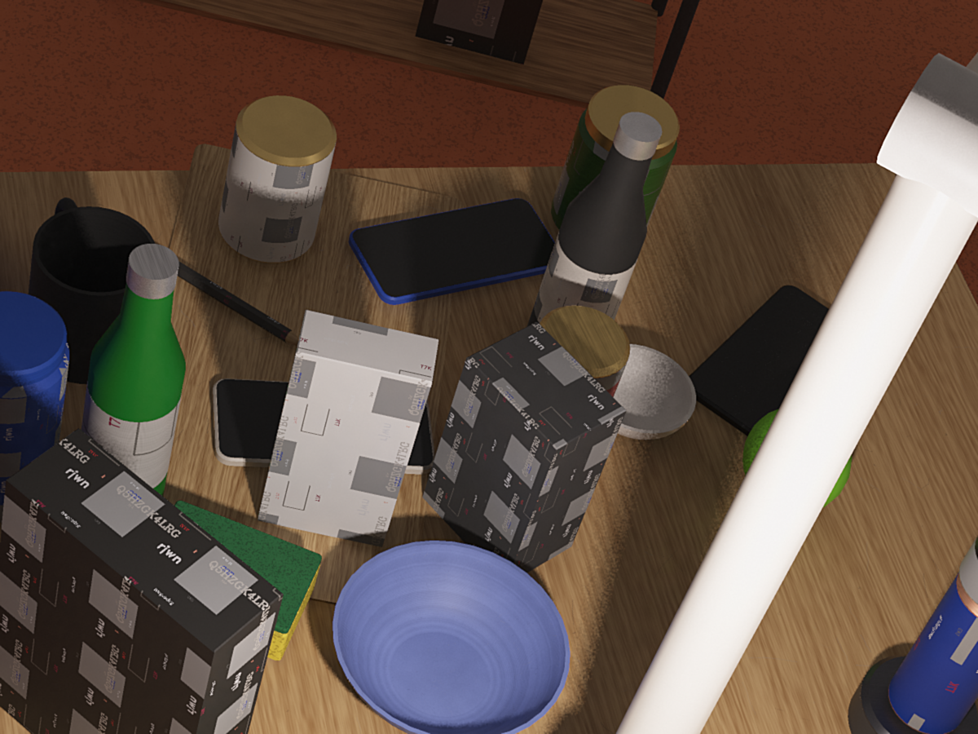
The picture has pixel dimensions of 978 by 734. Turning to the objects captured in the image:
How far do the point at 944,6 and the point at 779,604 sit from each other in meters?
2.096

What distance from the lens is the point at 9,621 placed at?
4.347ft

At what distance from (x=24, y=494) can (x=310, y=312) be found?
0.855 feet

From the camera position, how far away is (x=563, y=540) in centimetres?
155.3

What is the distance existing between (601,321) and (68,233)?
0.379 metres

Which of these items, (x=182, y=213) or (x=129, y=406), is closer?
(x=129, y=406)

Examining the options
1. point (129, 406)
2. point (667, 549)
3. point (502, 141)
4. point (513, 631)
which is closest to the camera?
point (129, 406)

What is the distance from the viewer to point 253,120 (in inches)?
64.14

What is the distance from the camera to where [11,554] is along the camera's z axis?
1.280 metres

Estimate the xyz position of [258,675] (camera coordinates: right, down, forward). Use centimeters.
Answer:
(-13.2, 17.6, 128.1)

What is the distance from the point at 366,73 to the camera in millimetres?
3083

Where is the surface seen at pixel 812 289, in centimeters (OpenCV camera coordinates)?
(26.1, -6.3, 180.7)

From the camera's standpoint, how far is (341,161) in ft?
9.696

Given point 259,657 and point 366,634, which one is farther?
point 366,634

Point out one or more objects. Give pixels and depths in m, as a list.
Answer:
- phone (453, 250): 1.731 m
- bottle (603, 227): 1.573 m

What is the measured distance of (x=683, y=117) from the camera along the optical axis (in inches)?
124.72

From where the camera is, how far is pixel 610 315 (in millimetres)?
1640

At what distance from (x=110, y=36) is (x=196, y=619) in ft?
6.361
